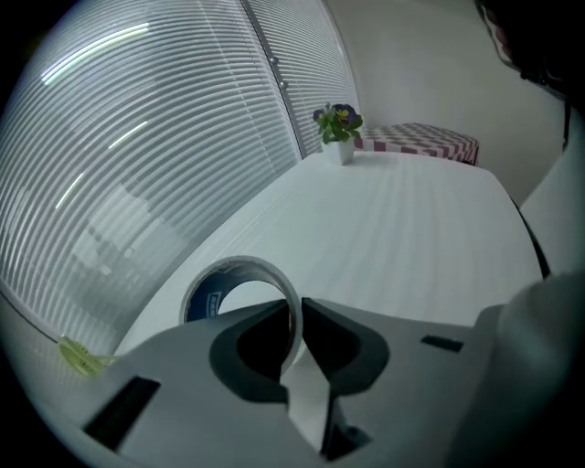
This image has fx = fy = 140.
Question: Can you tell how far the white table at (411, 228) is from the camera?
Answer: 0.140 metres

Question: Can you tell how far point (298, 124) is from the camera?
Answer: 0.464 metres

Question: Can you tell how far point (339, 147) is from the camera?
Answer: 0.281 metres

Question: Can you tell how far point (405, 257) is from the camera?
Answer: 0.121 metres

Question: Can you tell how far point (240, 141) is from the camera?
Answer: 0.334 metres

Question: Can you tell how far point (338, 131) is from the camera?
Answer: 0.251 metres

